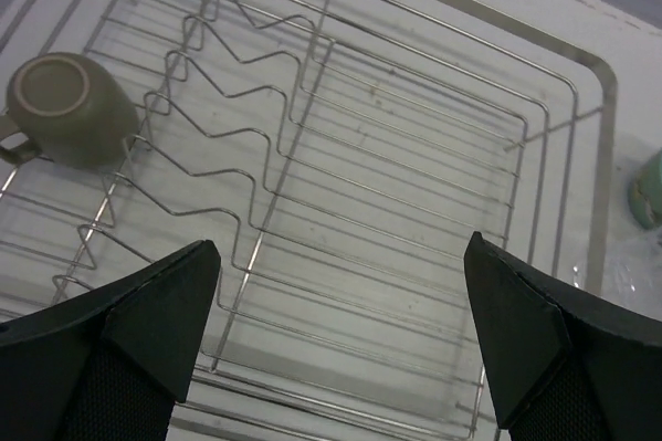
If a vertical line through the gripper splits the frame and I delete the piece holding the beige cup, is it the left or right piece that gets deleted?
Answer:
Left
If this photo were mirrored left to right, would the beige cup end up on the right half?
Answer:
Yes
